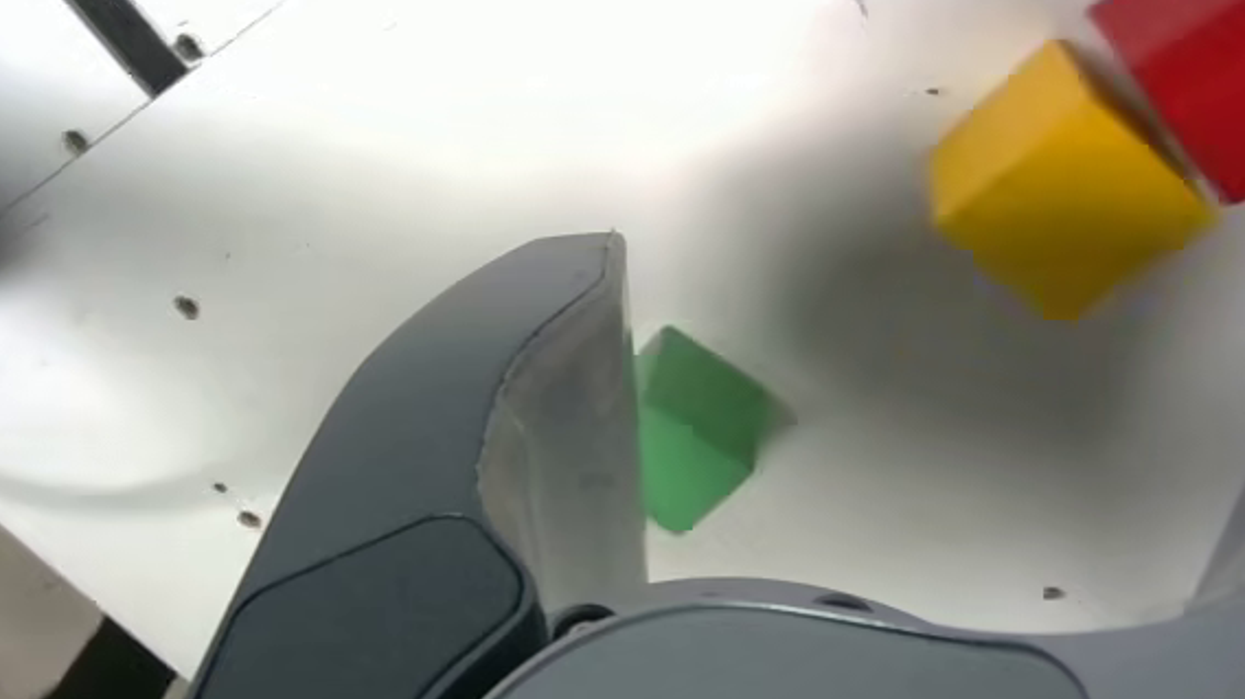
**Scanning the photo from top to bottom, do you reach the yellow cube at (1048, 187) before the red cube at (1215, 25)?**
no

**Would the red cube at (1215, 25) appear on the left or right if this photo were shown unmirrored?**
right

